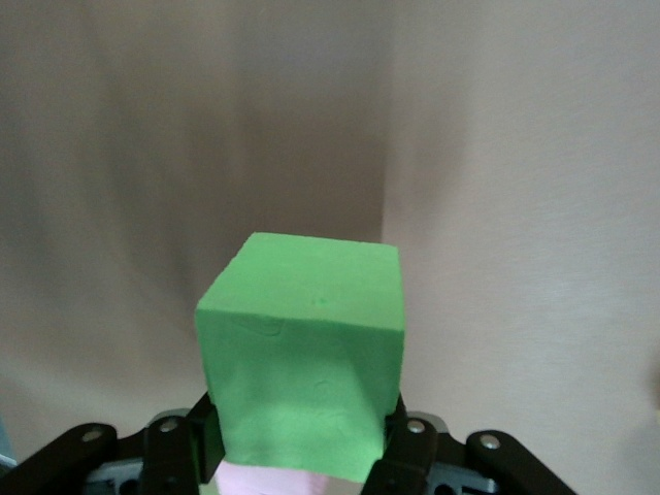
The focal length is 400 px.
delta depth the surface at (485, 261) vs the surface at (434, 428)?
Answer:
My estimate is 9.6cm.
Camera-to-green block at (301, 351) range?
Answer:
Close to 11.6cm.
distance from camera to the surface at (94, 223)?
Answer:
28.6cm or so.
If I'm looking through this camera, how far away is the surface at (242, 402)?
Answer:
Estimated at 12.7cm.
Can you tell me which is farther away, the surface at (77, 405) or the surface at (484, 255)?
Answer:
Probably the surface at (77, 405).
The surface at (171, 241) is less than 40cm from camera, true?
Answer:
yes
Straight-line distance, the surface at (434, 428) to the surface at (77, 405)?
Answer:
Close to 38.6cm.
